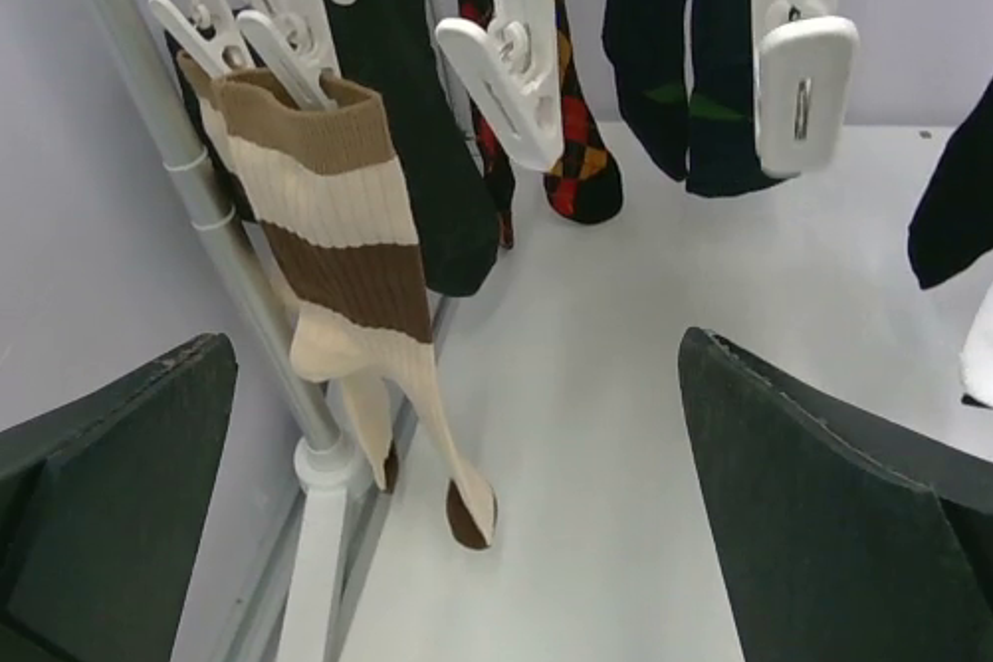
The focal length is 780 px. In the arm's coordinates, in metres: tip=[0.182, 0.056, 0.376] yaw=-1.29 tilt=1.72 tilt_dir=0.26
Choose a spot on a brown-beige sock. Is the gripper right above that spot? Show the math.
Brown-beige sock: at (330, 230)
Spot straight below the gripper: below the picture
Gap right in the picture ≈ -0.064 m
Gap up in the picture ≈ 0.136 m
Picture right, in the arm's axes = (cos(yaw), sin(yaw)) = (cos(-1.29), sin(-1.29)) = (0.277, -0.961)
Picture up, in the arm's axes = (-sin(yaw), cos(yaw)) = (0.961, 0.277)
Move = gap right × picture right + gap up × picture up = -0.064 × (0.277, -0.961) + 0.136 × (0.961, 0.277) = (0.113, 0.099) m
Goal = tip + move = (0.182, 0.056) + (0.113, 0.099) = (0.295, 0.155) m
Length of the move = √(0.113² + 0.099²) = 0.150 m
Lined up (within 0.02 m)? 0.150 ≥ 0.02, so no
